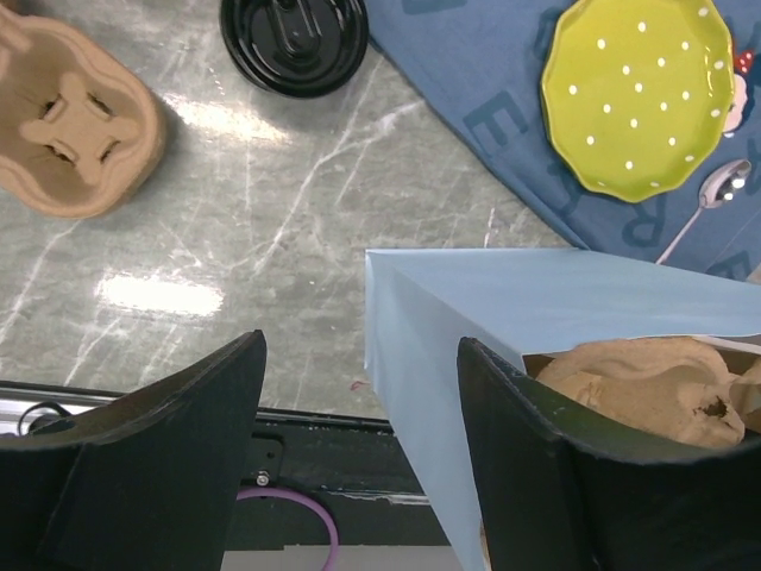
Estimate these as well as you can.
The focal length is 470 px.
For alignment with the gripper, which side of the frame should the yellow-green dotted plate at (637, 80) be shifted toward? left
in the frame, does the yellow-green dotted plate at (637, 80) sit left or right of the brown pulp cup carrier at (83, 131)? right
